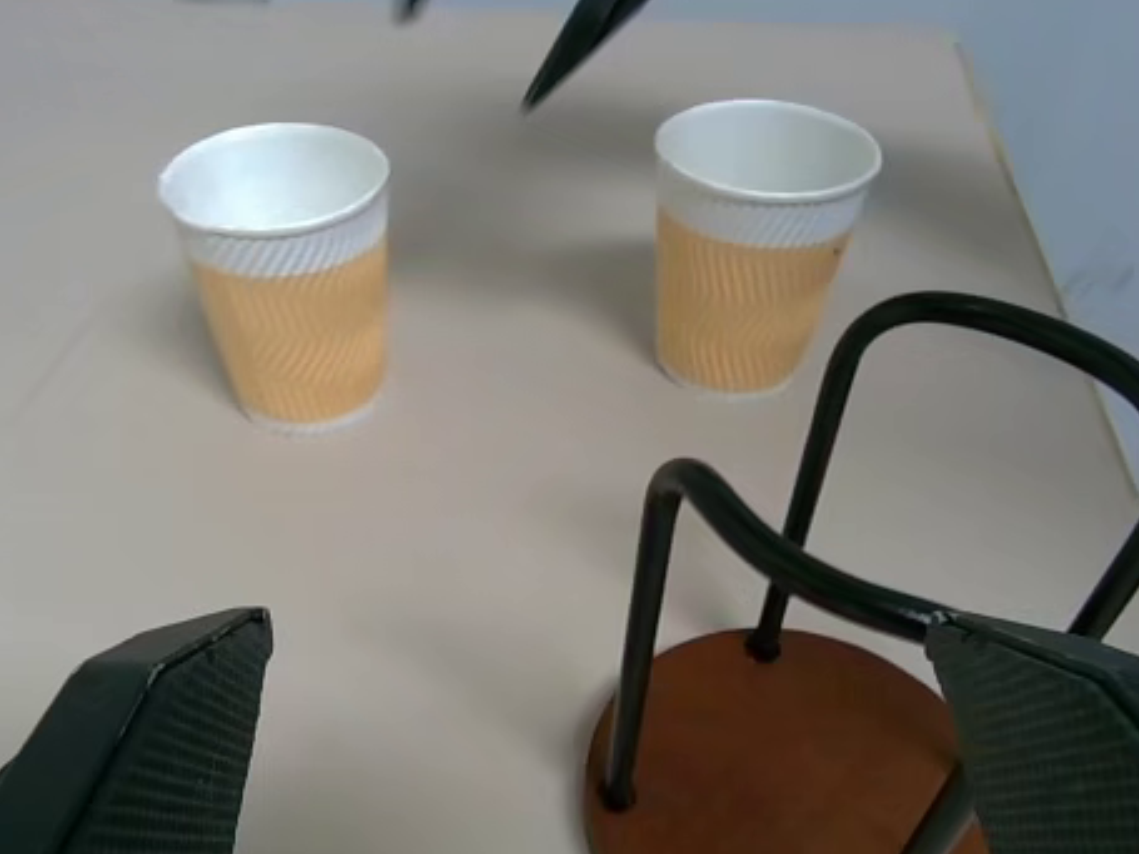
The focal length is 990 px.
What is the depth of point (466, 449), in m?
0.340
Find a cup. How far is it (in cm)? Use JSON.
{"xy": [306, 356], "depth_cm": 32.3}
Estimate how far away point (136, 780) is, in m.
0.070
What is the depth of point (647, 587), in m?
0.186
